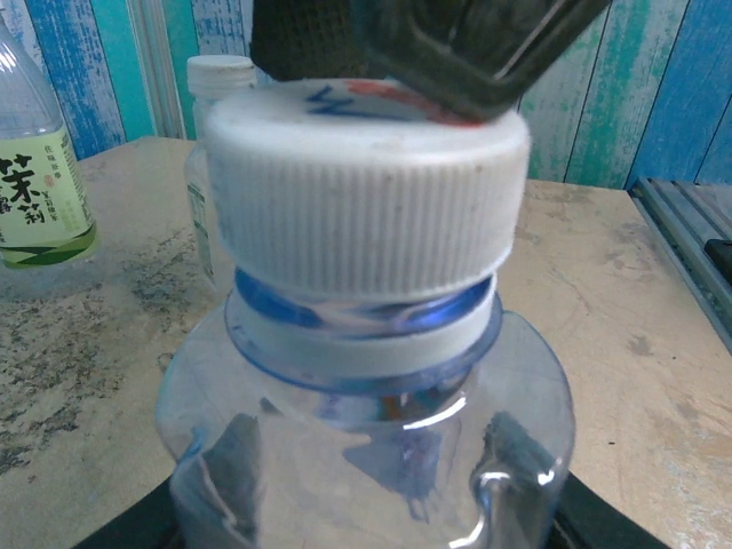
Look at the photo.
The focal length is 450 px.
In the picture, does the plain white cap near (214, 74) sit to the left or to the right of the jaws of the gripper? -> left
To reach the plain white cap near (214, 74), which way would the green label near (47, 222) need to slide across the image, right or left? -> right
In this photo, which way must the green label travel vertically to reach the plain white cap near (214, 74): up or down? -> up
